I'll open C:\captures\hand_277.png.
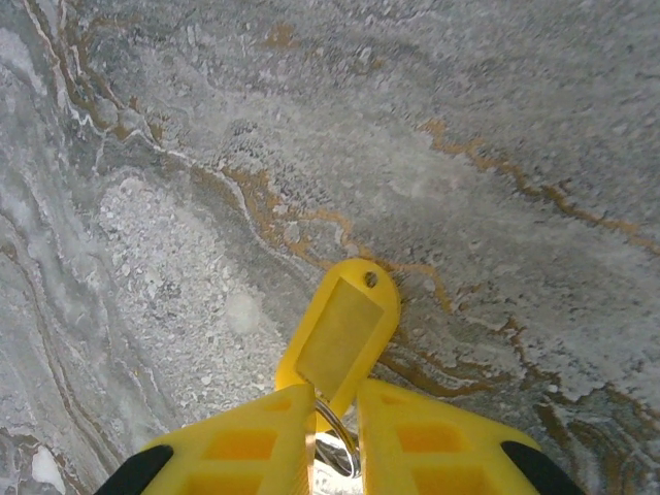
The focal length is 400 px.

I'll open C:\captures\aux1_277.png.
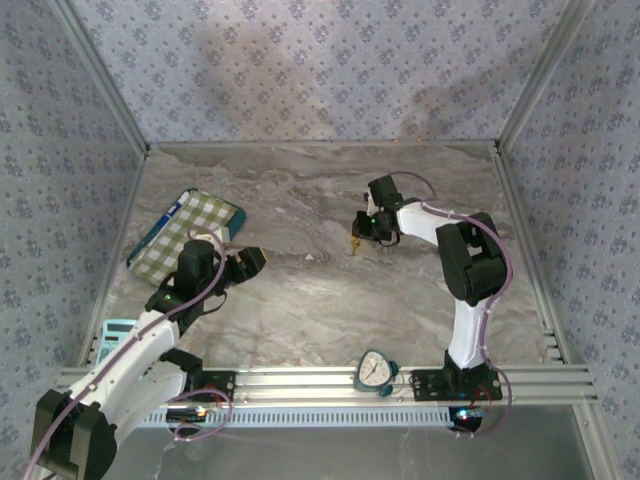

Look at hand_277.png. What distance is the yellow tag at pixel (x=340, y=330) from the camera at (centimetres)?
The estimated depth of the yellow tag at pixel (x=340, y=330) from the camera is 10 centimetres.
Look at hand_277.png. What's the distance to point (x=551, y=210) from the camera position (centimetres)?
The estimated depth of point (x=551, y=210) from the camera is 8 centimetres.
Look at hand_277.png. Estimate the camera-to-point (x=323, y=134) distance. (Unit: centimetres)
The estimated depth of point (x=323, y=134) from the camera is 10 centimetres.
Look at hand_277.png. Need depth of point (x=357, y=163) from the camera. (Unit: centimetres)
The range from the camera to point (x=357, y=163) is 10 centimetres.
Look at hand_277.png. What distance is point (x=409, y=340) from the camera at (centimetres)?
Point (x=409, y=340) is at a depth of 10 centimetres.
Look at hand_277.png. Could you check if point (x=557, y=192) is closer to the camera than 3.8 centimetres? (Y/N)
N
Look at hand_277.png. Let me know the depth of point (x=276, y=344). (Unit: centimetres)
The distance from the camera to point (x=276, y=344) is 11 centimetres.
